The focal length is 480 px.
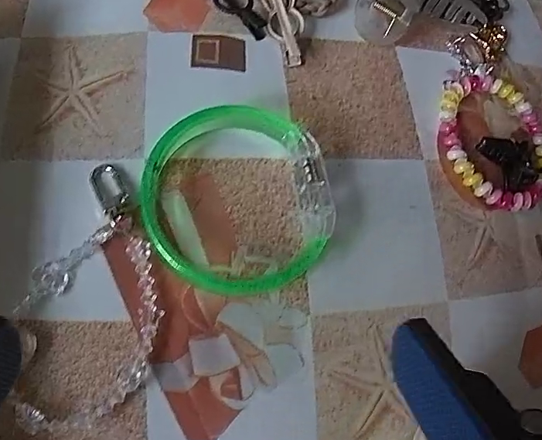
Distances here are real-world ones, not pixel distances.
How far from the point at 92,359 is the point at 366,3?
204 millimetres

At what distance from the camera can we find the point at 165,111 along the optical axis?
19.8cm

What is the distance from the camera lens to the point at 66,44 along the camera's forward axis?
19.9 centimetres

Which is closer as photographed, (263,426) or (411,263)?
(263,426)

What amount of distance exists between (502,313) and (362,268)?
7.7cm

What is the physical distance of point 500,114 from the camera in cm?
24.1

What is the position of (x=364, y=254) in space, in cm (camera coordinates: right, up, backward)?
(4.0, -1.5, -19.9)

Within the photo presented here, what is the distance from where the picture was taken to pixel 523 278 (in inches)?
8.40

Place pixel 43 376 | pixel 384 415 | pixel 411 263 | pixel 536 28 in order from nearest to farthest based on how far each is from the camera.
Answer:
pixel 43 376 → pixel 384 415 → pixel 411 263 → pixel 536 28

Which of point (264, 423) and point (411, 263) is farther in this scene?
point (411, 263)

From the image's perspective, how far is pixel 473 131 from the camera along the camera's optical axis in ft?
0.758

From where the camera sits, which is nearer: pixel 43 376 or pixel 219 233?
pixel 43 376

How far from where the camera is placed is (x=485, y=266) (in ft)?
0.690

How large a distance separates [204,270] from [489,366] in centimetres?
13.7

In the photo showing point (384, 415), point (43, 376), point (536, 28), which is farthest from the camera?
point (536, 28)

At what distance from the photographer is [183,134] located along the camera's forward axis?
0.185m

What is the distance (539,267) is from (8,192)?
9.93 inches

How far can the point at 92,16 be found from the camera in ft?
0.674

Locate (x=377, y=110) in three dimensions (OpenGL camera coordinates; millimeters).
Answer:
(52, 52, -222)

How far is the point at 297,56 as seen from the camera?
0.211 m

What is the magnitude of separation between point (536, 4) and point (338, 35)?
17.8cm

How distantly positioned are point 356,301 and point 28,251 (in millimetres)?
133

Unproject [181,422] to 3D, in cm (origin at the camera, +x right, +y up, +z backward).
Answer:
(-3.1, -7.6, -16.5)
